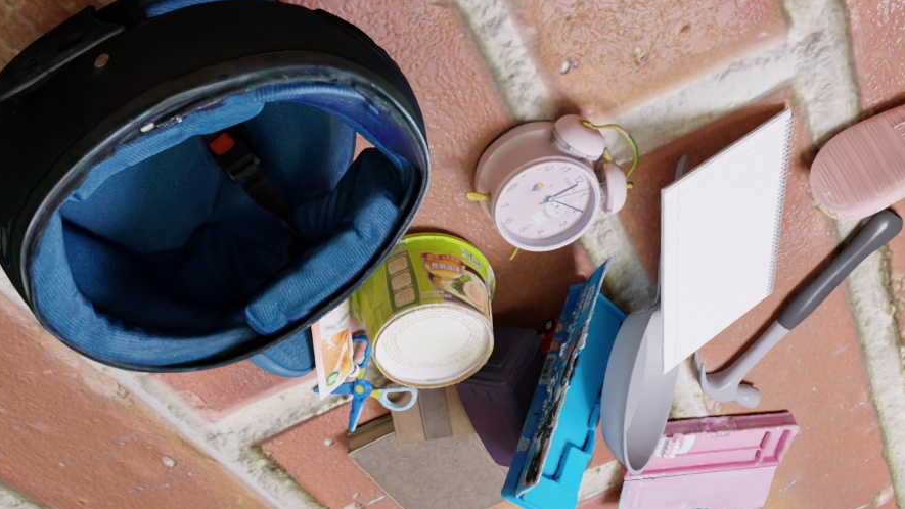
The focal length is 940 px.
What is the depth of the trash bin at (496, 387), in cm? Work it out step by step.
Edges: (540, 330), (496, 464)
Real size across the line of sight ≈ 15.3 cm
Apparent size = √((540 − 496)² + (464 − 330)²) = 141 px
Distance from the camera = focal length × real size / apparent size = 940 × 15.3 / 141 = 102.0 cm
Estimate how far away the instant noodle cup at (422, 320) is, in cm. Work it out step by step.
Edges: (422, 232), (422, 389)
Real size across the line of sight ≈ 15.5 cm
Apparent size = 389 − 232 = 157 px
Distance from the camera = focal length × real size / apparent size = 940 × 15.5 / 157 = 92.8 cm
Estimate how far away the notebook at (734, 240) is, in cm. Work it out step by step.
Edges: (789, 109), (664, 371)
Real size across the line of sight ≈ 29.6 cm
Apparent size = √((789 − 664)² + (371 − 109)²) = 290 px
Distance from the camera = focal length × real size / apparent size = 940 × 29.6 / 290 = 95.9 cm
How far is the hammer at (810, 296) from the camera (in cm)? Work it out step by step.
Edges: (699, 385), (902, 225)
Real size across the line of sight ≈ 30.2 cm
Apparent size = √((902 − 699)² + (385 − 225)²) = 258 px
Distance from the camera = focal length × real size / apparent size = 940 × 30.2 / 258 = 110.0 cm
